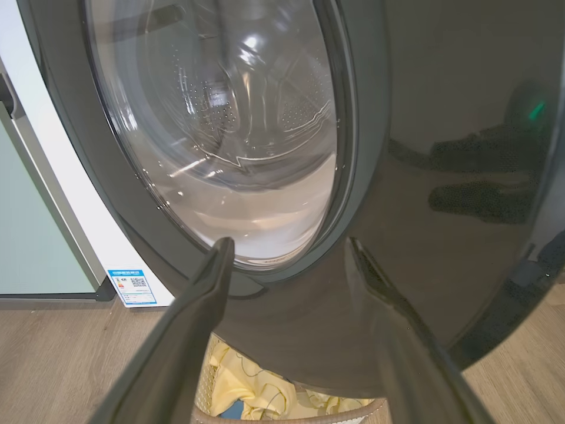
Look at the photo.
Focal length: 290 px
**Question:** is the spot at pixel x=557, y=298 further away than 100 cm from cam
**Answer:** No

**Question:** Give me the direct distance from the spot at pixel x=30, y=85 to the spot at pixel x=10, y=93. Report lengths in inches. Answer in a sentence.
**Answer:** The straight-line distance between the spot at pixel x=30, y=85 and the spot at pixel x=10, y=93 is 1.3 in.

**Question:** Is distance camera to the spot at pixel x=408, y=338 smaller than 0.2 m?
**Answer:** Yes

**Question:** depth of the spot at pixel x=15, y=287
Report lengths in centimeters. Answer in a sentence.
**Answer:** The z-distance from the camera to the spot at pixel x=15, y=287 is 58.0 cm.

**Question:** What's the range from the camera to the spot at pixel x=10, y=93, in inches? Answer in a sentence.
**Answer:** The camera sees the spot at pixel x=10, y=93 at a depth of 14.0 in.

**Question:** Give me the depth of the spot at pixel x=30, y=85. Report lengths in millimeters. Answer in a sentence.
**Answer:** The distance from the camera to the spot at pixel x=30, y=85 is 349 mm.

